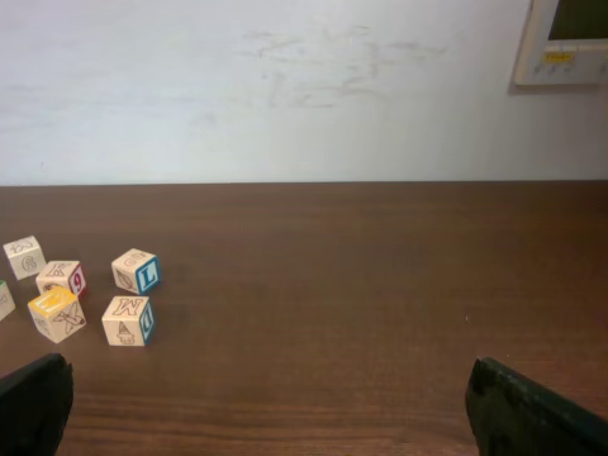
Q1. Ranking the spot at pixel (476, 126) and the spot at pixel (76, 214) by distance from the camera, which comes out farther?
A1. The spot at pixel (476, 126)

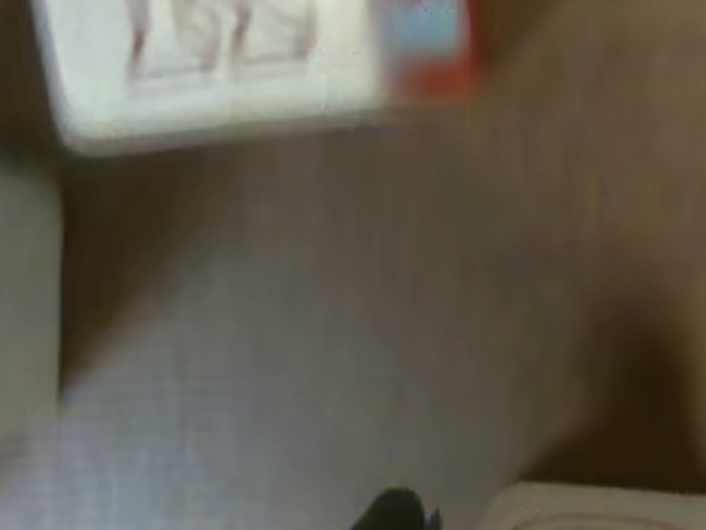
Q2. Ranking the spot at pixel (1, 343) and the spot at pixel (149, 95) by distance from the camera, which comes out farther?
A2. The spot at pixel (1, 343)

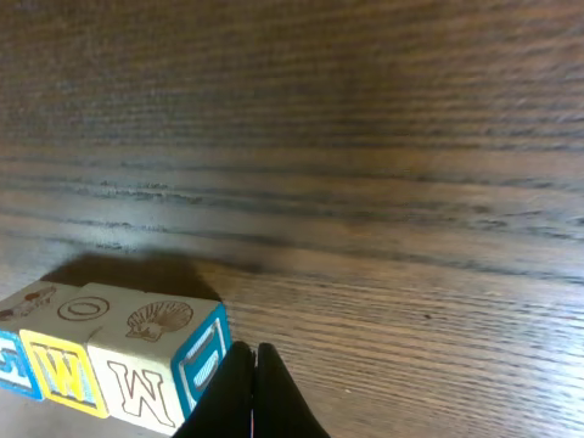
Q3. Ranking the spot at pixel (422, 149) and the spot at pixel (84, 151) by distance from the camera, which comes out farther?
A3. The spot at pixel (84, 151)

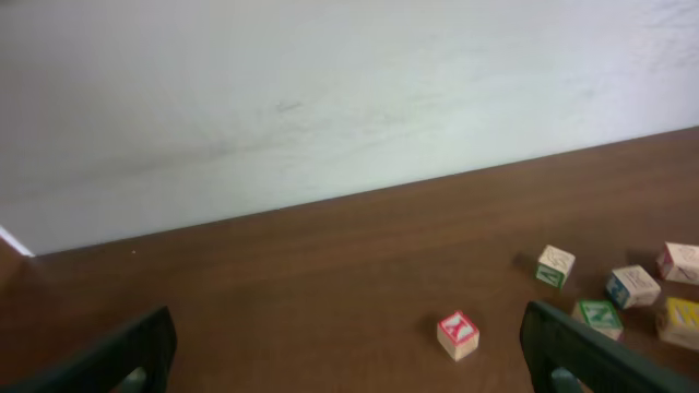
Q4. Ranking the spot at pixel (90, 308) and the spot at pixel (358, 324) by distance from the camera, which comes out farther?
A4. The spot at pixel (90, 308)

